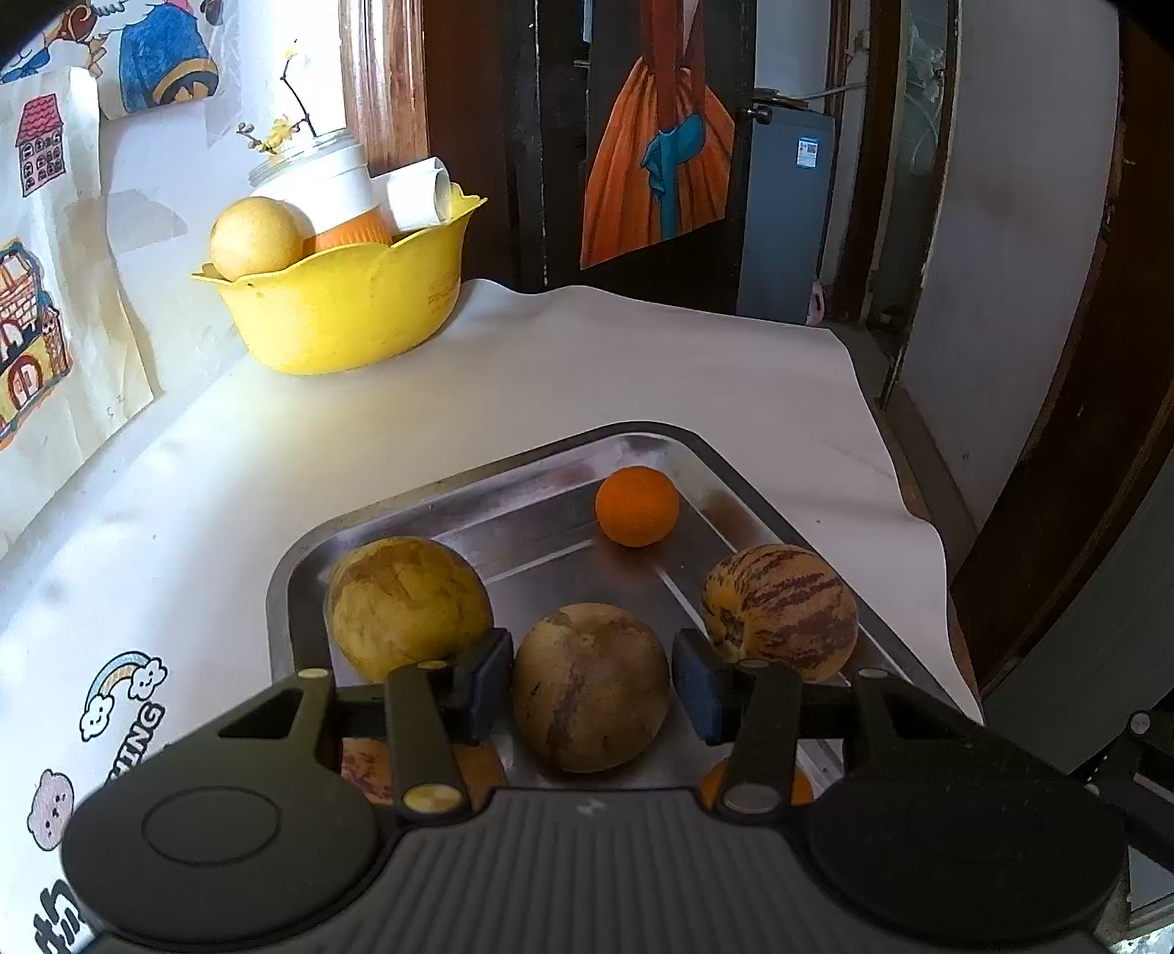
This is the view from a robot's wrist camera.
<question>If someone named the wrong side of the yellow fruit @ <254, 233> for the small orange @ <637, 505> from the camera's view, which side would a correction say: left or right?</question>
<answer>right</answer>
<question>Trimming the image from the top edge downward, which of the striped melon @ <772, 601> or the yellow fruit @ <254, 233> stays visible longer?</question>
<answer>the striped melon</answer>
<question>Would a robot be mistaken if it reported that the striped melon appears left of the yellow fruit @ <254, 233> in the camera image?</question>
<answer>yes</answer>
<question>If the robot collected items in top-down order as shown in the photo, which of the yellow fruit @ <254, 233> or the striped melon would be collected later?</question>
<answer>the striped melon</answer>
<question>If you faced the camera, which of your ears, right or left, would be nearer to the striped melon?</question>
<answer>left</answer>
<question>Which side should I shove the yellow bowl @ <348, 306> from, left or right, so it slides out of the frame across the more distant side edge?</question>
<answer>left</answer>
